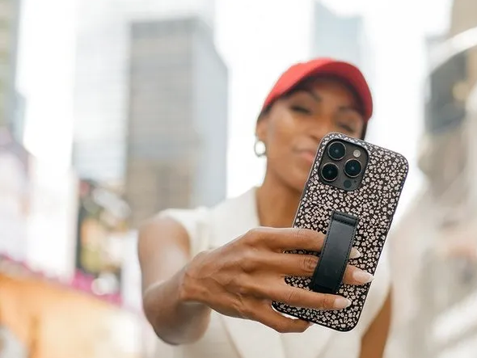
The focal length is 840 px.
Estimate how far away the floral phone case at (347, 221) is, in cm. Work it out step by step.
Opposite edges: (369, 143), (309, 322)
Physical size ≈ 22.2 cm
Size in the image = √((369 − 309)² + (322 − 143)²) = 189 px
Distance from the camera = focal length × physical size ÷ size in the image = 840 × 22.2 ÷ 189 = 98.7 cm
